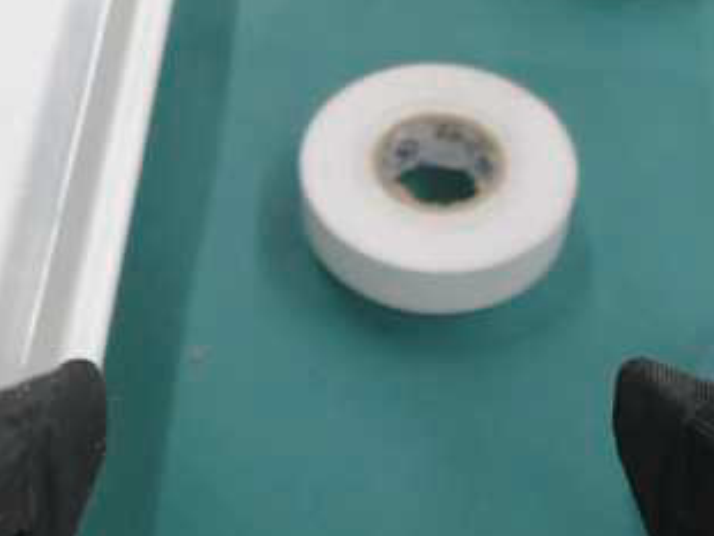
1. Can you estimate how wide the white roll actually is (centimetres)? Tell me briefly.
Something like 7 centimeters.
